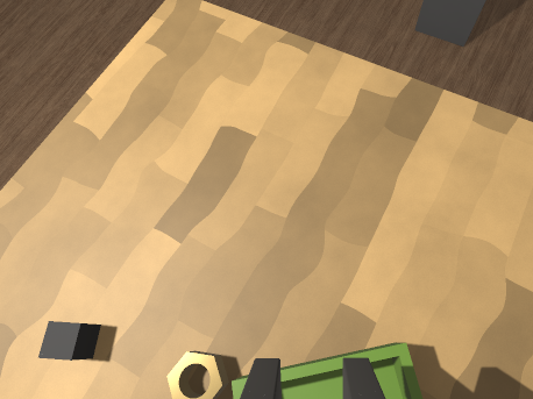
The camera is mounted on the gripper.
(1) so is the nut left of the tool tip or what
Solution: yes
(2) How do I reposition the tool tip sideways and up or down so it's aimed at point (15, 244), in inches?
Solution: 9.3 to the left, 0.4 up
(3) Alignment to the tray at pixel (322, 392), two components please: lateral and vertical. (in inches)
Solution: 0.4 to the right, 2.8 down
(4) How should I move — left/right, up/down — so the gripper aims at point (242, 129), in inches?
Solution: 2.3 to the left, 4.1 up
